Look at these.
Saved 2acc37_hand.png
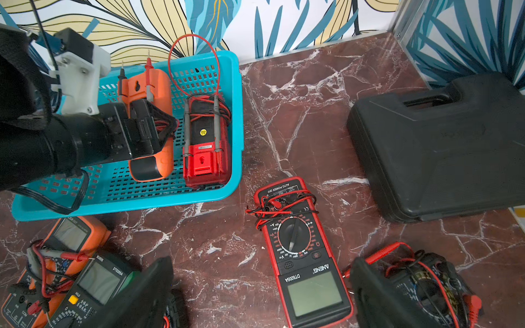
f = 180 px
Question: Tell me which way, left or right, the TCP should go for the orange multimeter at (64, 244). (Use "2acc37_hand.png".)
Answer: Left.

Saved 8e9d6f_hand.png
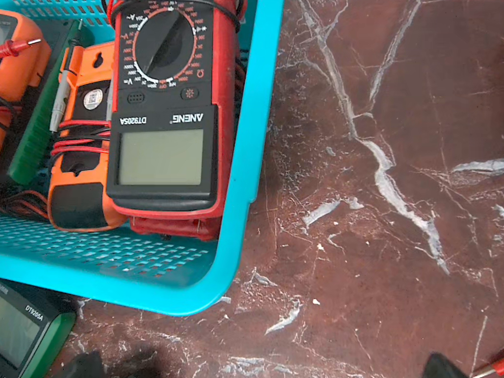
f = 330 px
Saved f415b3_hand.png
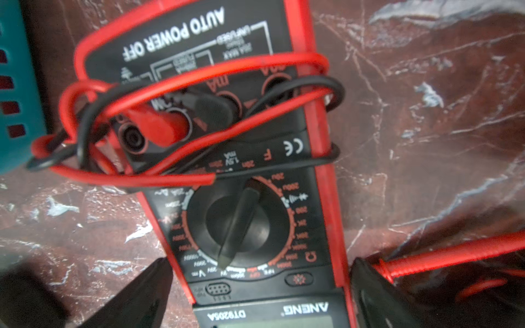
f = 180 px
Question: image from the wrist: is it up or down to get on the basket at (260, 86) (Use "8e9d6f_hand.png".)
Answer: Up.

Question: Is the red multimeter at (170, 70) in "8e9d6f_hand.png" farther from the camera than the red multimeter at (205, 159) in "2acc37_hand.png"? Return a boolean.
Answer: False

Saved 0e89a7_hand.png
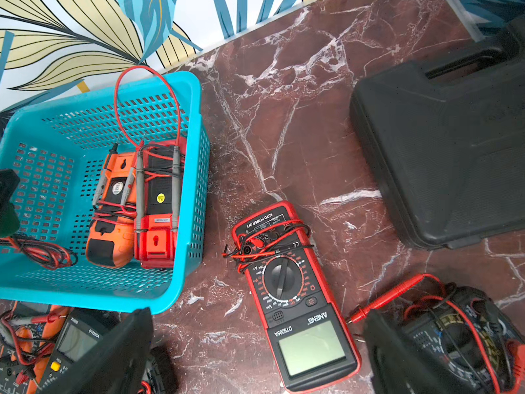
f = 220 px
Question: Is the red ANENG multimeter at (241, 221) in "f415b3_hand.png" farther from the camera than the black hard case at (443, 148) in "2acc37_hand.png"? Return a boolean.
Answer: False

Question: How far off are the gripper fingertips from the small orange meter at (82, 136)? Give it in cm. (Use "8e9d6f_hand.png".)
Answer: 25.5 cm.

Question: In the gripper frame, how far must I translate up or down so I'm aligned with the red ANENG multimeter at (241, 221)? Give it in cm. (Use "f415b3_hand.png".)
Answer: Up: 3.3 cm.

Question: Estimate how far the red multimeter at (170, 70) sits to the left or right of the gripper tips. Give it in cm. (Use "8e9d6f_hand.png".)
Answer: Left: 5.9 cm.

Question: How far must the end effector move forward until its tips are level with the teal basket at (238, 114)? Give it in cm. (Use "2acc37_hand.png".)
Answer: 21.9 cm.

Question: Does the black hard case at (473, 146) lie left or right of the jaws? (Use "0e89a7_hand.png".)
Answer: Right.

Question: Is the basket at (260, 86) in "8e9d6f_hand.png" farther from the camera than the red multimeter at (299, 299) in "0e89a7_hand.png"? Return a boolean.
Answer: False

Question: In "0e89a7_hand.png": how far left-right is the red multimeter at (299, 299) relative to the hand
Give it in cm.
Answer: Right: 5.0 cm.

